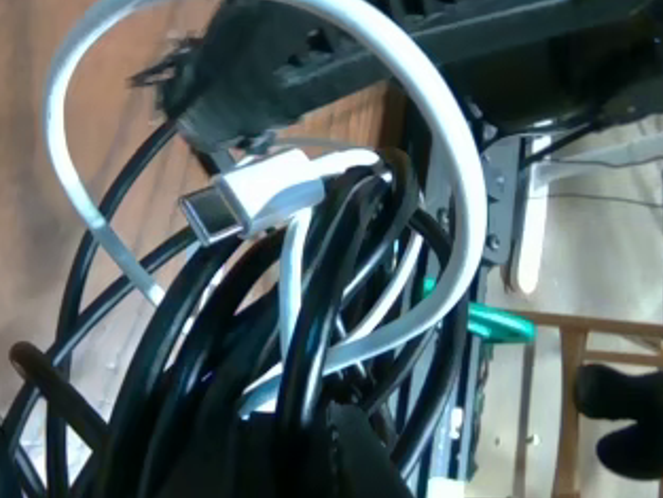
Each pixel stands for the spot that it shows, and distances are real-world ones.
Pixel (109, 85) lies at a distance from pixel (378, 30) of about 0.219 meters.
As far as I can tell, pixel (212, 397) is 0.102 meters from the camera.
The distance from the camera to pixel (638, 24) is 0.272 meters.
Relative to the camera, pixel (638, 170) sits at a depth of 2.304 meters.
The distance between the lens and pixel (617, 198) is 2.183 meters.
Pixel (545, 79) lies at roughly 0.328 meters from the camera.
